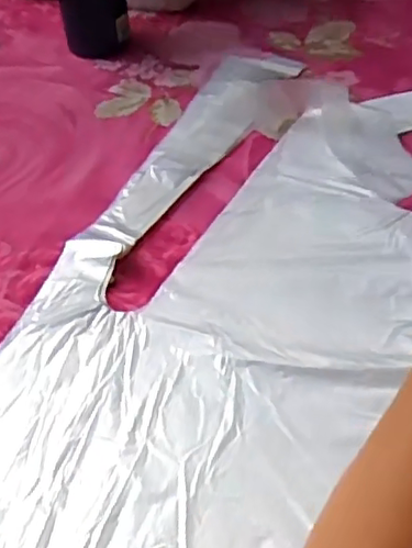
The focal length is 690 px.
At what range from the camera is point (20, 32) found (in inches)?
33.96

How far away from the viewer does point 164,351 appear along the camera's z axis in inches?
18.78

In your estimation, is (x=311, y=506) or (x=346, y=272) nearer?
(x=311, y=506)

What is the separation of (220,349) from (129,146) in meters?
0.277

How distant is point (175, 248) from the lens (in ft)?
1.835

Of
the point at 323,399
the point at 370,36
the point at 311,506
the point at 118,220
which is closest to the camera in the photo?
the point at 311,506

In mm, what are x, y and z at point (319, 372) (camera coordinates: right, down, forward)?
(74, 66, 458)

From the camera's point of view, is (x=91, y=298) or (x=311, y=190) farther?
(x=311, y=190)

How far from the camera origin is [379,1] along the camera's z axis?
845 mm

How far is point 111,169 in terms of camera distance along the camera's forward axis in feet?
2.121

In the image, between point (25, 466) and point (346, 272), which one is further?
point (346, 272)

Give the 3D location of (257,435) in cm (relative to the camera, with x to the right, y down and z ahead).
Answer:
(3.1, 10.1, 42.7)

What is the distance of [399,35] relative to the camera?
79.5 cm

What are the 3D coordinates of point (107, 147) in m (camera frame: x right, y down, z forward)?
(-0.097, -0.122, 0.674)

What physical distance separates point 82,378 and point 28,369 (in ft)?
0.130

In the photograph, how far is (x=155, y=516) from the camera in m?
0.387

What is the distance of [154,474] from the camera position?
0.406 meters

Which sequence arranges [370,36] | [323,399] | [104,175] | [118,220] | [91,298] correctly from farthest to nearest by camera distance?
[370,36] > [104,175] > [118,220] > [91,298] > [323,399]

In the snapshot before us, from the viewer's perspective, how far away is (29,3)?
915 millimetres

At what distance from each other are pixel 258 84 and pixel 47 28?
0.318m

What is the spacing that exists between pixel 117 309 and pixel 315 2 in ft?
1.741

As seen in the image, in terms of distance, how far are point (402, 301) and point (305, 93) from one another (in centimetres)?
26.6

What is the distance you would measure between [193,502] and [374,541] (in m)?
0.142
